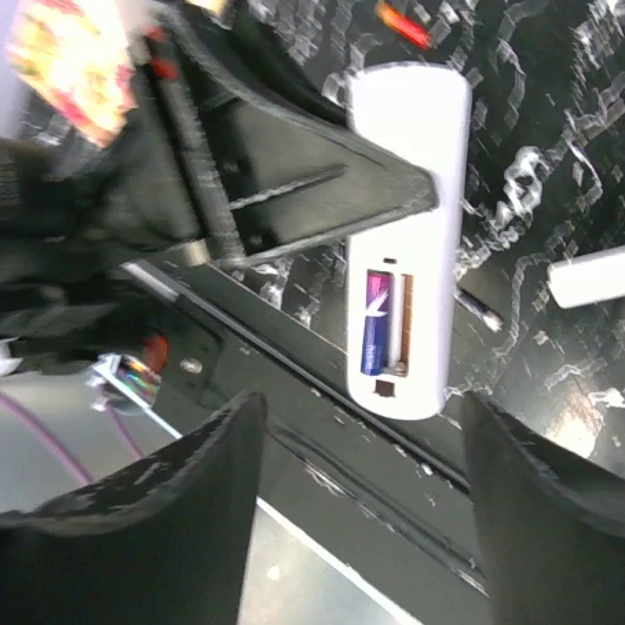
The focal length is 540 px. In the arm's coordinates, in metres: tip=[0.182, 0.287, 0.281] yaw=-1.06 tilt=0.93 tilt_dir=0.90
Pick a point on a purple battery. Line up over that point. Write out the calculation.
Purple battery: at (373, 358)
Where the gripper would land: (537, 351)
Offset right in the image ≈ -0.034 m
Offset up in the image ≈ 0.007 m
Image right, in the arm's axes = (cos(yaw), sin(yaw)) = (cos(-1.06), sin(-1.06)) = (0.489, -0.872)
Image up, in the arm's axes = (-sin(yaw), cos(yaw)) = (0.872, 0.489)
Move = offset right · image right + offset up · image up = -0.034 · (0.489, -0.872) + 0.007 · (0.872, 0.489) = (-0.011, 0.033) m
Target = tip + move = (0.182, 0.287) + (-0.011, 0.033) = (0.171, 0.320) m
Distance to move = √((-0.011)² + 0.033²) = 0.035 m
Already lined up (within 0.02 m)? 0.035 ≥ 0.02, so no
